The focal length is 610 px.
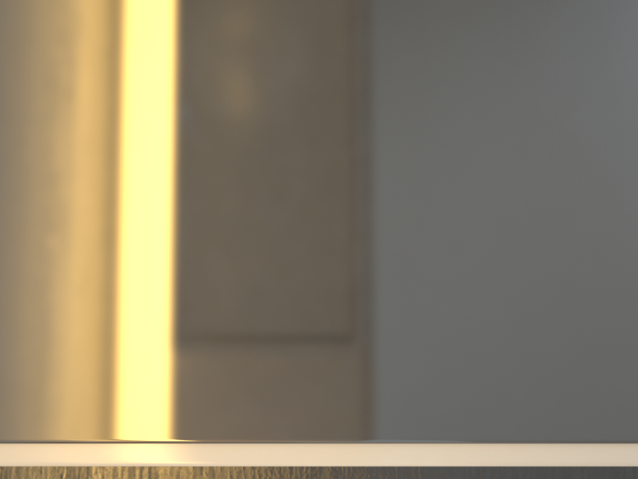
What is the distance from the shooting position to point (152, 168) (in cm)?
24

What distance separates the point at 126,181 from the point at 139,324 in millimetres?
58

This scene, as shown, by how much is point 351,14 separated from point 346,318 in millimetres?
124

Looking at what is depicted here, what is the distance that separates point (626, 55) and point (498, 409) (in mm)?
153

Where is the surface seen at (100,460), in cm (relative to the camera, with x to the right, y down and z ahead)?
(-9, 9, 25)

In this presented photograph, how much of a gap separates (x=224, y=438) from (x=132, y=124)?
0.13m

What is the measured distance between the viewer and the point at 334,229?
0.81 ft

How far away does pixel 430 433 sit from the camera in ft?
0.81

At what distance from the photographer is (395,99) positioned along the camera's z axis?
25 centimetres

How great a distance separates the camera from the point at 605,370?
25 cm

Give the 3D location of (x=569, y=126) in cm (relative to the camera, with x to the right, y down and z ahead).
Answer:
(10, -5, 25)

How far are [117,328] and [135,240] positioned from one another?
0.04 meters

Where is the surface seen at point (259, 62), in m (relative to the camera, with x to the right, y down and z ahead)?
(-0.02, -0.07, 0.24)

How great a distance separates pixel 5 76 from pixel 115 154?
0.06 metres

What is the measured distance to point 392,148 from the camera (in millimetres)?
245

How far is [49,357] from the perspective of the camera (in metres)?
0.24

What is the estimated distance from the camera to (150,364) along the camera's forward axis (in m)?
0.25

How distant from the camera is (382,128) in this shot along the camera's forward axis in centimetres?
25
